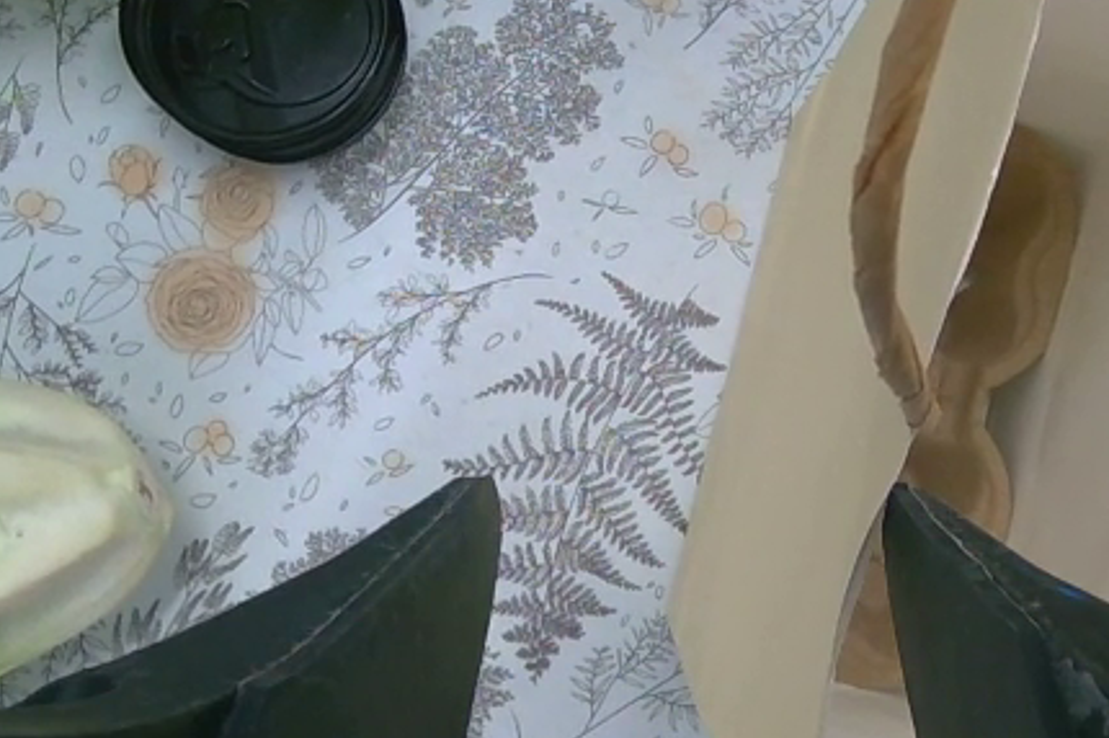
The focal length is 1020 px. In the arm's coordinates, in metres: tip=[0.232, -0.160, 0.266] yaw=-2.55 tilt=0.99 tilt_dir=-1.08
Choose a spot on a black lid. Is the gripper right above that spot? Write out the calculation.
Black lid: pixel (259, 11)
Where the gripper would land: (603, 498)
Offset right in the image ≈ -0.129 m
Offset up in the image ≈ 0.174 m
Image right, in the arm's axes = (cos(yaw), sin(yaw)) = (cos(-2.55), sin(-2.55)) = (-0.830, -0.558)
Image up, in the arm's axes = (-sin(yaw), cos(yaw)) = (0.558, -0.830)
Move = offset right * image right + offset up * image up = -0.129 * (-0.830, -0.558) + 0.174 * (0.558, -0.830) = (0.204, -0.072) m
New position = tip + move = (0.232, -0.160) + (0.204, -0.072) = (0.436, -0.232) m
Length of the move = sqrt(0.204^2 + (-0.072)^2) = 0.216 m
Lined up (within 0.02 m)? 0.216 >= 0.02, so no
